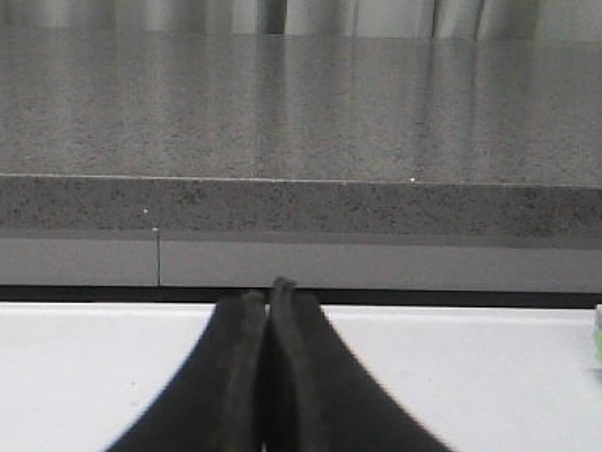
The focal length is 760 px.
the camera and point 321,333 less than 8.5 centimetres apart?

No.

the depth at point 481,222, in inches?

21.0 inches.

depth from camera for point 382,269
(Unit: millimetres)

557 millimetres.

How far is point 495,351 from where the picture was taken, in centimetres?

51.3 centimetres.

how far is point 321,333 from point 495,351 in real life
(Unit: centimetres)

42.9 centimetres.

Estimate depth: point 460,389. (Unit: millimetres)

473 millimetres.

